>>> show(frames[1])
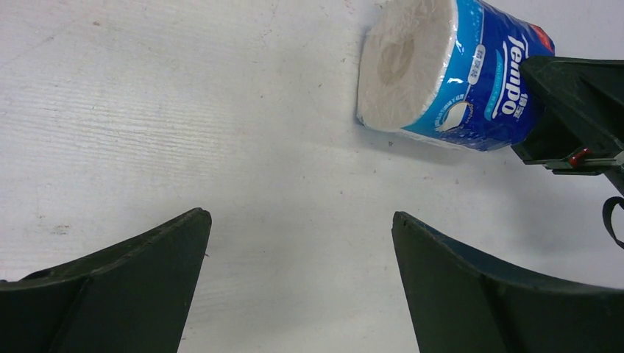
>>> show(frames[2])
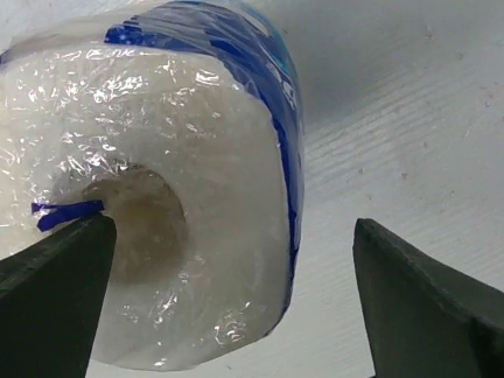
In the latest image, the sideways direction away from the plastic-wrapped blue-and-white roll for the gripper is right.
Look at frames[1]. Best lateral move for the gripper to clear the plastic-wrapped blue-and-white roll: left.
